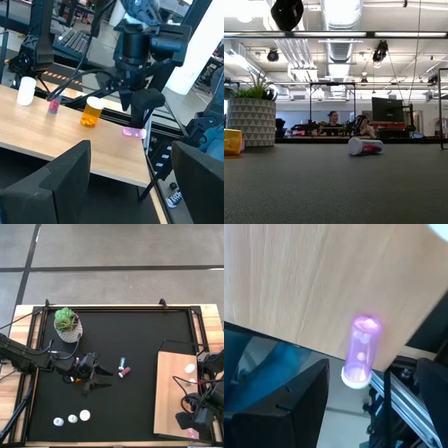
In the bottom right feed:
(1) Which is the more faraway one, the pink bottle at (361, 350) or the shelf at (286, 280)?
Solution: The pink bottle
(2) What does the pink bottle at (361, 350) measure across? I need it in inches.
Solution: Around 0.9 in
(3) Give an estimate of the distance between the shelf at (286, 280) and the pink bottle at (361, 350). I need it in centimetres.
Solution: Around 8.0 cm
